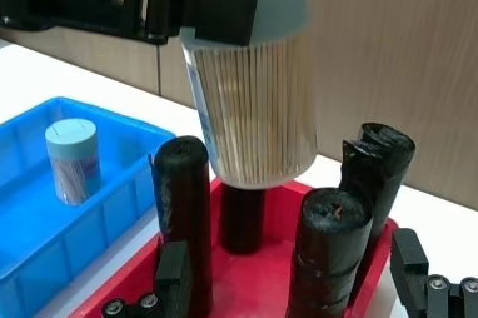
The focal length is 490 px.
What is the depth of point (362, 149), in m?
0.39
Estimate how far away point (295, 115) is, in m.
0.19
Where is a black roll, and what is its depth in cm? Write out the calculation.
Pixel: (179, 169)
Edge pixels: (161, 231), (209, 229)
Apparent span = sqrt((209 - 161)^2 + (231 - 229)^2) = 48 px
Actual span: about 3.6 cm
Depth = focal length * actual span / apparent span = 490 * 3.6 / 48 = 36.8 cm
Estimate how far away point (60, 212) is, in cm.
51.5
